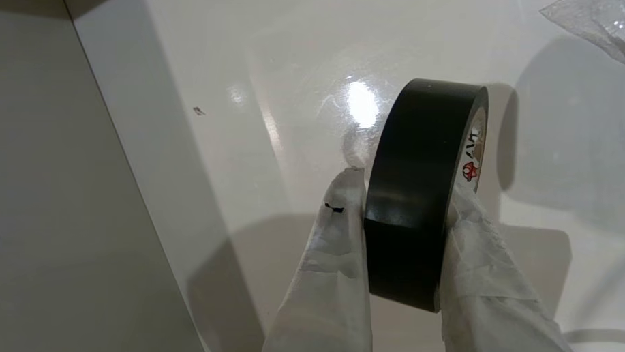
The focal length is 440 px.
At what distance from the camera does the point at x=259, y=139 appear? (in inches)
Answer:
10.1
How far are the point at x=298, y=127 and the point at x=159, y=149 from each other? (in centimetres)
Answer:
10.4
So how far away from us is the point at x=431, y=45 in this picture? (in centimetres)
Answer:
19.9
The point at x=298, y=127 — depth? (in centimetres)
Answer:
24.3
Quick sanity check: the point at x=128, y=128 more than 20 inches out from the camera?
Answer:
no
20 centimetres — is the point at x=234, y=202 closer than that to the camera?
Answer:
no
